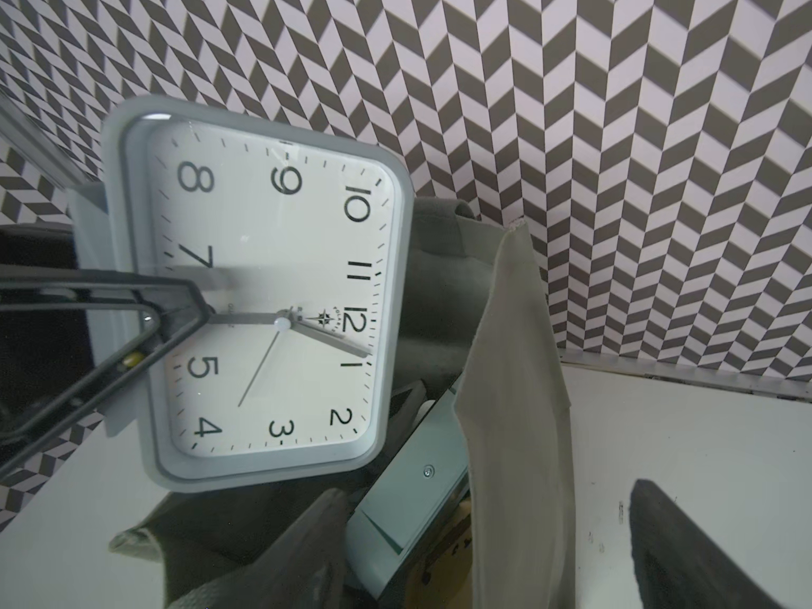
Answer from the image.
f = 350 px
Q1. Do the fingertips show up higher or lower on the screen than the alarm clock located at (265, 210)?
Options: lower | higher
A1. lower

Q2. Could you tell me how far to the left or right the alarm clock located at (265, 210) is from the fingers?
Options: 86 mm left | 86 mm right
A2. 86 mm left

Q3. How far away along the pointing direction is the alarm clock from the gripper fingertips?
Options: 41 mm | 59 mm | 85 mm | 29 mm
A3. 85 mm

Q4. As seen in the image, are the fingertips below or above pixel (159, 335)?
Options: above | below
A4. below

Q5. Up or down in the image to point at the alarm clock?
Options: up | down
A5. up

